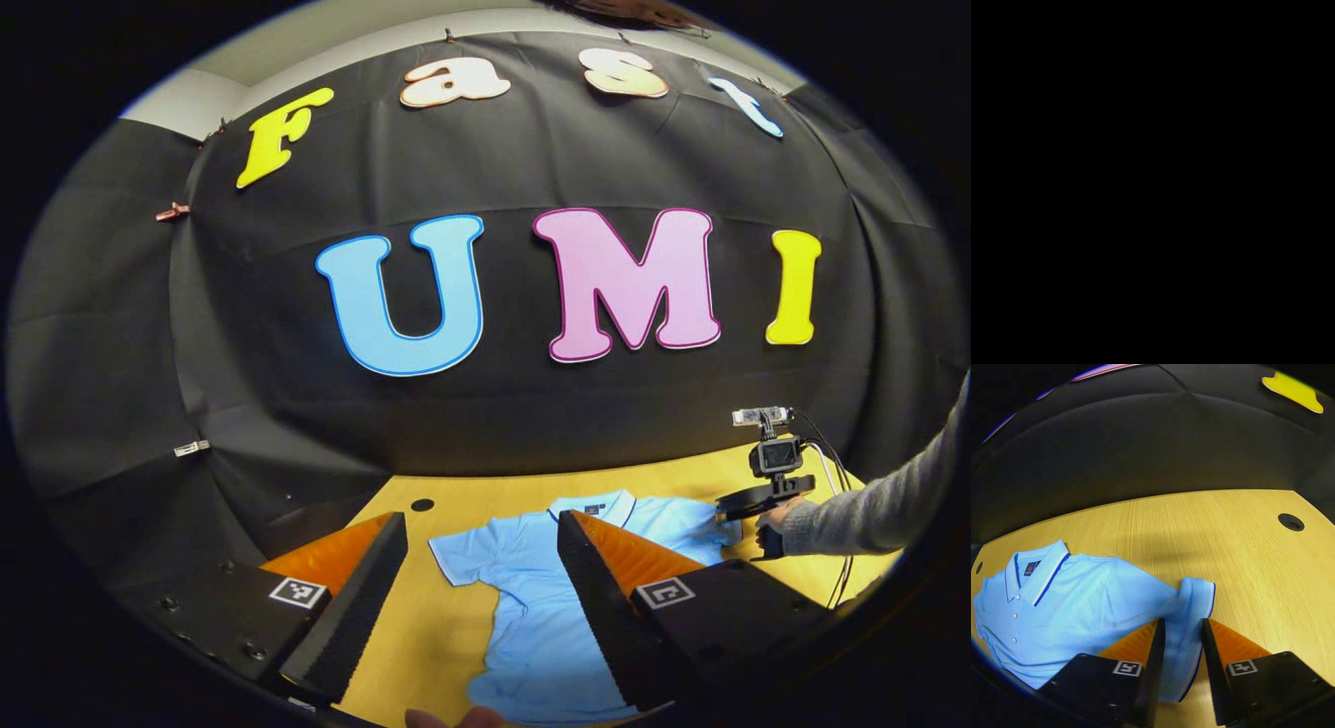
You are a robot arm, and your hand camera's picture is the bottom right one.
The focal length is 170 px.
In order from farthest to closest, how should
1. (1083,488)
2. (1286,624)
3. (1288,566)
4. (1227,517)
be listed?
(1083,488) → (1227,517) → (1288,566) → (1286,624)

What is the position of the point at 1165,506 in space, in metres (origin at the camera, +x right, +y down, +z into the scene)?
(0.023, -0.085, 0.296)

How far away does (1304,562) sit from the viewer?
0.147 metres

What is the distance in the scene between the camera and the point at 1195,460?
0.250 metres

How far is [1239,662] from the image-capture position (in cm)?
5.5

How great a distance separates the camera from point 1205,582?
156 mm

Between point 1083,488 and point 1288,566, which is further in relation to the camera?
point 1083,488

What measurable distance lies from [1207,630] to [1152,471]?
0.288 metres

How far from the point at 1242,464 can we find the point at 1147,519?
22.6 cm

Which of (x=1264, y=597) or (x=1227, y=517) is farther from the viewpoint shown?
(x=1227, y=517)

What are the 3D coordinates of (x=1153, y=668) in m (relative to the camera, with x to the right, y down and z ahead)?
(-0.004, 0.078, 0.067)

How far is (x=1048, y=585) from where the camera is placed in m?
0.200

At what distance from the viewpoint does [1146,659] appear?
74 mm

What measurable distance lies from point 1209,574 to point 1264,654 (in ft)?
0.403

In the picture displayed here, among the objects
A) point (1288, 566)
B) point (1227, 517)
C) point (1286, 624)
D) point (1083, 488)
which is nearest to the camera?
point (1286, 624)

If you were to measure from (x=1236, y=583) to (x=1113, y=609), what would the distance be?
14.1cm

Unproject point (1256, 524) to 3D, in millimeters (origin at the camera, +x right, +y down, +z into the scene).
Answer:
(163, -41, 220)

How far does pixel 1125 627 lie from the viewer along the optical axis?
0.475ft

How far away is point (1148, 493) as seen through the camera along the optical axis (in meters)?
0.322

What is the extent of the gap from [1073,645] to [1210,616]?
0.511 feet

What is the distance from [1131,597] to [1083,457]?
26.1 cm

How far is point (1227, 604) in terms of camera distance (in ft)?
0.464

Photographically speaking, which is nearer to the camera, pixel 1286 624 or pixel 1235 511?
pixel 1286 624
